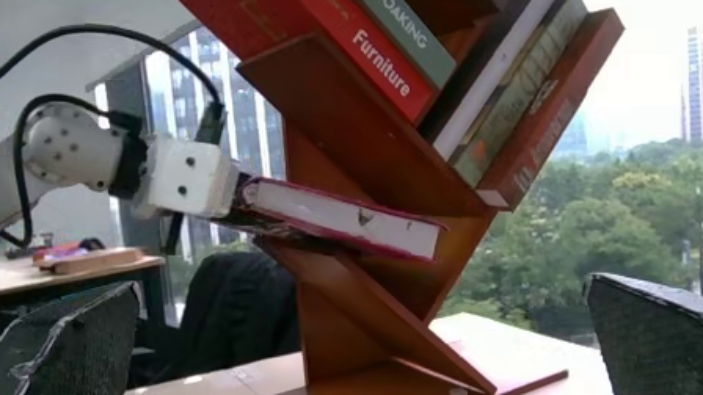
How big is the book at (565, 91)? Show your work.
True span ≈ 19.4 cm
Edge pixels: (490, 206), (616, 13)
Span in pixels = √((616 − 490)² + (206 − 13)²) = 230 px
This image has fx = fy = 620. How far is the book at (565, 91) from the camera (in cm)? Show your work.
Distance from the camera = focal length × true span / span in pixels = 620 × 19.4 / 230 = 52.3 cm
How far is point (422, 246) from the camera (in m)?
0.467
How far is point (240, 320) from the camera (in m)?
0.930
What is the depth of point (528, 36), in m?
0.537
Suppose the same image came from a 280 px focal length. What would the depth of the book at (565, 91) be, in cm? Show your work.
Distance from the camera = focal length × true span / span in pixels = 280 × 19.4 / 230 = 23.6 cm
